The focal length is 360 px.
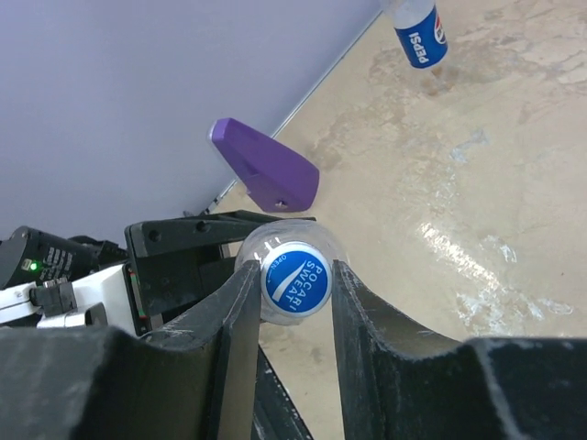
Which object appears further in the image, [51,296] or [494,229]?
[494,229]

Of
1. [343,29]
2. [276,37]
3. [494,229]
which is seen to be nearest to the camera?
[494,229]

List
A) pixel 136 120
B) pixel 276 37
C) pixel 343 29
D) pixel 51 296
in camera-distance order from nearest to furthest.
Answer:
pixel 51 296 < pixel 136 120 < pixel 276 37 < pixel 343 29

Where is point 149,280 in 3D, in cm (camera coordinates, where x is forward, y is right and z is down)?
(23.3, -9.9, 3.6)

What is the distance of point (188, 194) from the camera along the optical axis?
0.800 meters

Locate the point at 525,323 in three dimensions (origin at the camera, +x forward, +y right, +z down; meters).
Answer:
(0.395, 0.248, 0.108)

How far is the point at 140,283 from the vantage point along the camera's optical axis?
22.9cm

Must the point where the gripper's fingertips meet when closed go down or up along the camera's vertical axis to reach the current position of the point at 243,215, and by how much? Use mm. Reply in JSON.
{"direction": "up", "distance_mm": 26}

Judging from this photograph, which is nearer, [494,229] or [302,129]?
[494,229]

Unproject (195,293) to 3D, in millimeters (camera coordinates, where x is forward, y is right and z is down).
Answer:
(260, -76, 49)

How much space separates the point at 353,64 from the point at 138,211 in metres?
0.535

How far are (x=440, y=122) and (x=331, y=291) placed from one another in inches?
19.50

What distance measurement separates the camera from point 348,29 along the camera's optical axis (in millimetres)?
773

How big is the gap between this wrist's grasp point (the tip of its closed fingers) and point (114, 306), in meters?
0.140

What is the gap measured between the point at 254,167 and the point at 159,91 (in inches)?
10.32

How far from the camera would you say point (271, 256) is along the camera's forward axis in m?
0.145

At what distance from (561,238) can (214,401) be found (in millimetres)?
463

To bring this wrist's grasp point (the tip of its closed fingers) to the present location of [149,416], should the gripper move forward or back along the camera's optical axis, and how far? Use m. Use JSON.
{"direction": "back", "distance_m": 0.107}

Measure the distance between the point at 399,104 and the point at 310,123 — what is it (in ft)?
0.600

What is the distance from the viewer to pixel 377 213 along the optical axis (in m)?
0.552

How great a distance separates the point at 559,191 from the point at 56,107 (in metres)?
0.737

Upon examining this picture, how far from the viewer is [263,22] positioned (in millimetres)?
672

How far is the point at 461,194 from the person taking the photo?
489mm

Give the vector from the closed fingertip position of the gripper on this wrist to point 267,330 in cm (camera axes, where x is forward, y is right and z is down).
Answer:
(43.4, -5.3, 15.2)

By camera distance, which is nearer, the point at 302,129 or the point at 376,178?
the point at 376,178

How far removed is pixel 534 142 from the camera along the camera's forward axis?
0.462m

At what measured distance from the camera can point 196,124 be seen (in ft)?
2.353
